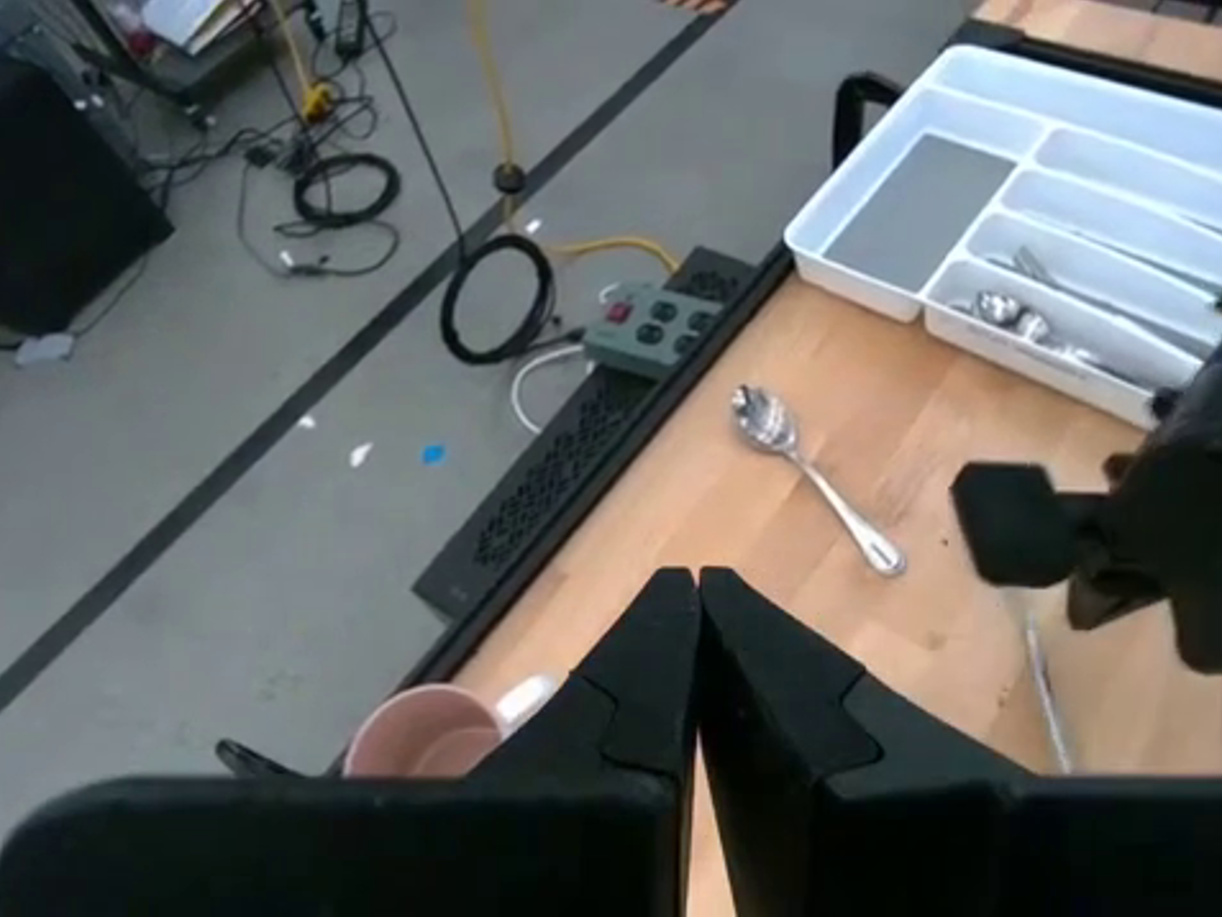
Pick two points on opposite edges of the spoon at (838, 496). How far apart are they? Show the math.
Physical size ≈ 17.7 cm
Endpoints: (736, 392), (906, 565)
Apparent size = √((906 - 736)² + (565 - 392)²) = 243 px
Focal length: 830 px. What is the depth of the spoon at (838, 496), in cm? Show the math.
Distance from the camera = focal length × physical size / apparent size = 830 × 17.7 / 243 = 60.5 cm
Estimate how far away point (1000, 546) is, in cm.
37.1
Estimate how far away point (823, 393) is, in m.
0.647
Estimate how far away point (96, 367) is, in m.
2.059
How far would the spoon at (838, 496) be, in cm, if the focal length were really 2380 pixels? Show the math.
Distance from the camera = focal length × physical size / apparent size = 2380 × 17.7 / 243 = 173.4 cm
